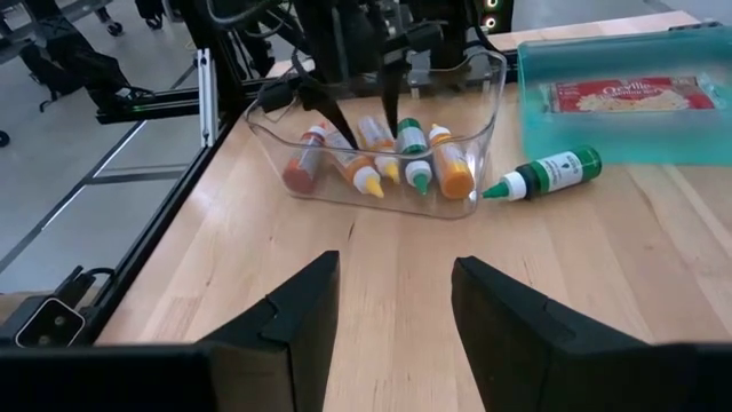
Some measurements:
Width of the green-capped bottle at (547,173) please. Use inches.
Roughly 1.3 inches.

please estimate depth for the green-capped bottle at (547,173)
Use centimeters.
36.2 centimeters from the camera.

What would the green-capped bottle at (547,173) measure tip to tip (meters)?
Estimated 0.122 meters.

